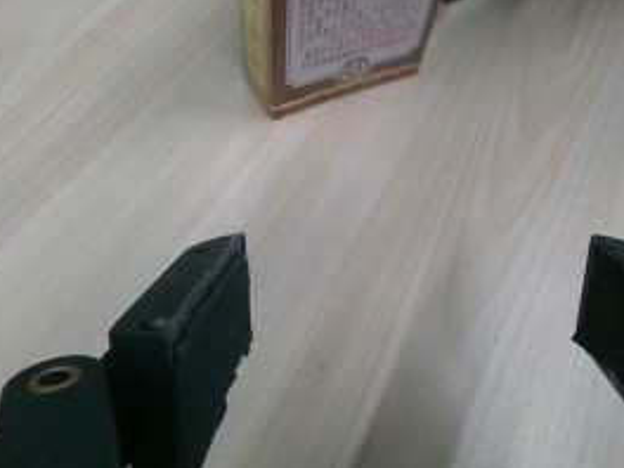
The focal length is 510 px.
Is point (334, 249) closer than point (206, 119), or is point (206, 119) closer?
point (334, 249)

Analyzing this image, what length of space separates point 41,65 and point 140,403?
14.9 centimetres

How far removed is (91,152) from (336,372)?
3.88 inches

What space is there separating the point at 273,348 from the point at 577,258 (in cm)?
9.8

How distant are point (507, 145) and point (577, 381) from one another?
83 mm

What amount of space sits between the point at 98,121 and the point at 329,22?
78mm

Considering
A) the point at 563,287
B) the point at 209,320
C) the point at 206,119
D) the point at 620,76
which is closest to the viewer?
the point at 209,320

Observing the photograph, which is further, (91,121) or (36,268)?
(91,121)

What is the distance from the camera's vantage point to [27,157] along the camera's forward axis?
159mm

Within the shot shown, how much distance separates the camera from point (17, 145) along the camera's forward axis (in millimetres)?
161

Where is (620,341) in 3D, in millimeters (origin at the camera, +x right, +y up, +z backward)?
(50, -17, -77)

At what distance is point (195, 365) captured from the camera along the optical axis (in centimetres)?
7.3

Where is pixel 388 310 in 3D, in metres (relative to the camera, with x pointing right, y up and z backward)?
(0.022, -0.021, -0.141)

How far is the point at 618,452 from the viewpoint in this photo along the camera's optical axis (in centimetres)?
12.5

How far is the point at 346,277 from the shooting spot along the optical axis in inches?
5.73

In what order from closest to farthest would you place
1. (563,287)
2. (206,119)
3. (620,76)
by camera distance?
(563,287), (206,119), (620,76)

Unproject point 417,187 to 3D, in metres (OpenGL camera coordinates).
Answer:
(0.034, 0.015, -0.162)

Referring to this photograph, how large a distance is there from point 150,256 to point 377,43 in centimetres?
9.7

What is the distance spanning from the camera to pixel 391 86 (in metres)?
0.18

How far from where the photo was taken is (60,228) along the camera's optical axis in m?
0.15

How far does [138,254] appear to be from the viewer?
14.6 cm

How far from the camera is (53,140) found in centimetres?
16.3

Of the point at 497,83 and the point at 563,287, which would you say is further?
the point at 497,83
